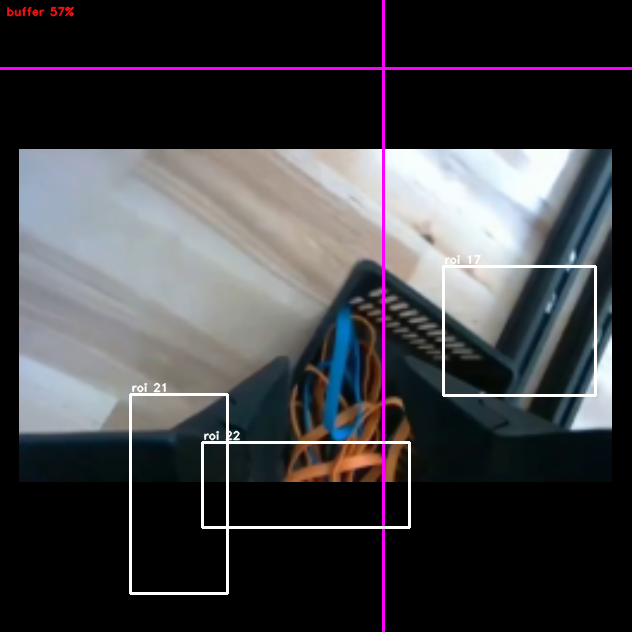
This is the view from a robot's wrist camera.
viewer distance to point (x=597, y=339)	232 millimetres.
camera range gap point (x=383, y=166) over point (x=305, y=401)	30 millimetres.
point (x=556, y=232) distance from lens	242 millimetres.
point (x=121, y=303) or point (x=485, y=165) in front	Point (x=121, y=303).
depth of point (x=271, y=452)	79 millimetres.
